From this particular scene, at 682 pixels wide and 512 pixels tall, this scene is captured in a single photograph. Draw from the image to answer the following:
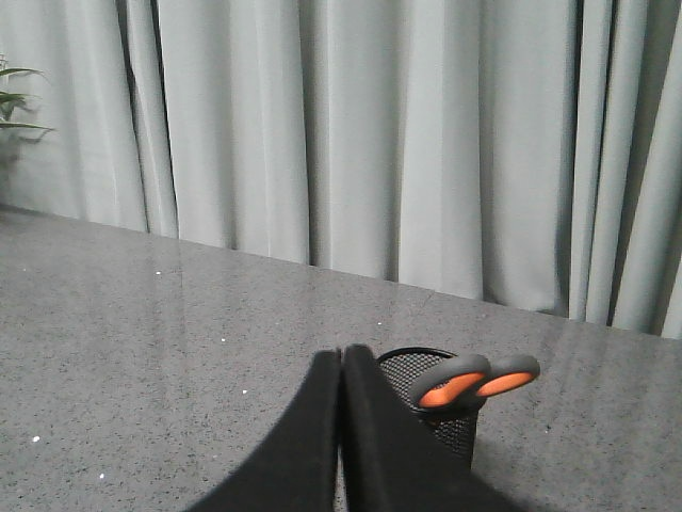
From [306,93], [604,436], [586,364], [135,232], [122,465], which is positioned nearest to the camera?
[122,465]

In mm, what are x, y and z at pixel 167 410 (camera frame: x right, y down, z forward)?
(-168, 157, 499)

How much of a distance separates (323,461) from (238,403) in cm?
46.9

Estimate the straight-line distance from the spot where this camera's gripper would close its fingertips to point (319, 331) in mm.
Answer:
541

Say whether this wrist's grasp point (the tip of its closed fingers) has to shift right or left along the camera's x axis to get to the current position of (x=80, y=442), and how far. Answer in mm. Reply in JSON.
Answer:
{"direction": "left", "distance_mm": 230}

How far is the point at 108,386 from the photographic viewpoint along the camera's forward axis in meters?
0.530

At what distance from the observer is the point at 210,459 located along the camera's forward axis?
1.445 feet

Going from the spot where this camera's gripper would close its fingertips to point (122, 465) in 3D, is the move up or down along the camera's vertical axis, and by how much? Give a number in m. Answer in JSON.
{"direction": "down", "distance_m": 0.149}

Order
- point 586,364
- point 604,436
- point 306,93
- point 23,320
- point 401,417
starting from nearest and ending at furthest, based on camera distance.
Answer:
1. point 401,417
2. point 604,436
3. point 586,364
4. point 23,320
5. point 306,93

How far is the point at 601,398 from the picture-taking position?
0.539 m

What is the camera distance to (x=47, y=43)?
37.22 inches

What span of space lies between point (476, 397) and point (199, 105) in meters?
0.679

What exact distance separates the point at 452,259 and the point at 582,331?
0.192 m

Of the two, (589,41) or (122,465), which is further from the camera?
(589,41)

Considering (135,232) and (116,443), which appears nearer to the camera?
(116,443)

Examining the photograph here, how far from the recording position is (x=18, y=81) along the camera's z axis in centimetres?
99.8

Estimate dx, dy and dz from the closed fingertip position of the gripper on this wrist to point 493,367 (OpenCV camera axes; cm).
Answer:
(8.7, 4.1, 19.3)

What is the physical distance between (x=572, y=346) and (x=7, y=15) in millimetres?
1092

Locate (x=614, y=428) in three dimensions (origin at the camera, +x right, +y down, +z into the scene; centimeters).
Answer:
(25.3, 17.2, 49.5)

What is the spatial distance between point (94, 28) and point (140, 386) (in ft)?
2.118

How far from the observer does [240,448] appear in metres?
0.454

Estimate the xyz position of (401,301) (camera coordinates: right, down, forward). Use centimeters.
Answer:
(7.9, 8.0, 73.8)

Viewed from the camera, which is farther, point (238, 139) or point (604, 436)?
point (238, 139)

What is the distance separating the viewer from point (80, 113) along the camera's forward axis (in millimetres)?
972

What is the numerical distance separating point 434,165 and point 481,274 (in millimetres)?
178

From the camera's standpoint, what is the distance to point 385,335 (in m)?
0.645

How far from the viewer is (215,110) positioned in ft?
2.798
